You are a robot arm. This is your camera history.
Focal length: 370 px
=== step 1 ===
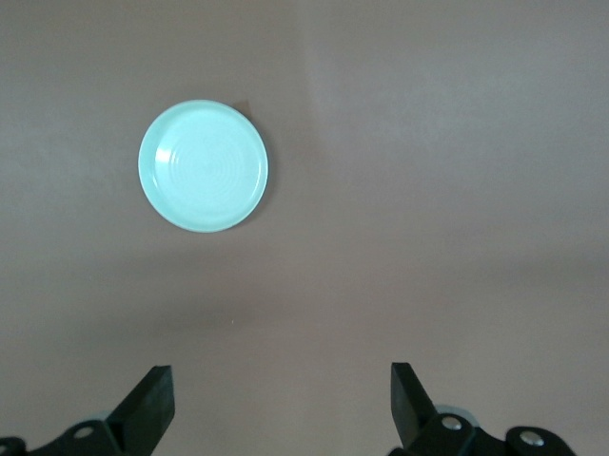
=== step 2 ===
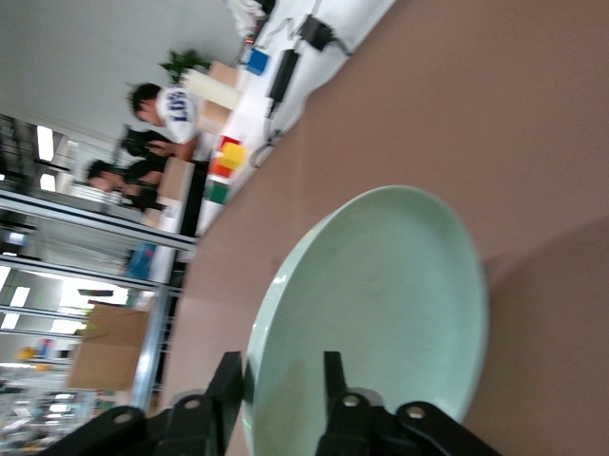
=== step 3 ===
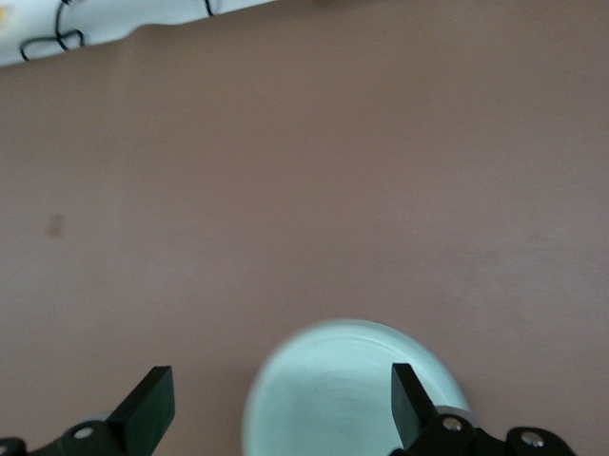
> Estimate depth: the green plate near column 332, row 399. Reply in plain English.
Seen from the camera, the green plate near column 332, row 399 lies at a depth of 30.5 centimetres.
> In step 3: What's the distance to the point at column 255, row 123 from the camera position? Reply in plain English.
The scene depth at the point at column 255, row 123 is 40.8 centimetres.
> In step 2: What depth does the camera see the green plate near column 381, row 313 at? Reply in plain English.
From the lens, the green plate near column 381, row 313 is about 20.2 centimetres away.
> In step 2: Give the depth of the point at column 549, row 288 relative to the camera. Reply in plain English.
Looking through the camera, the point at column 549, row 288 is about 21.8 centimetres away.
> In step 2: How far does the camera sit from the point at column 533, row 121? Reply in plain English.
The distance from the camera to the point at column 533, row 121 is 25.6 centimetres.
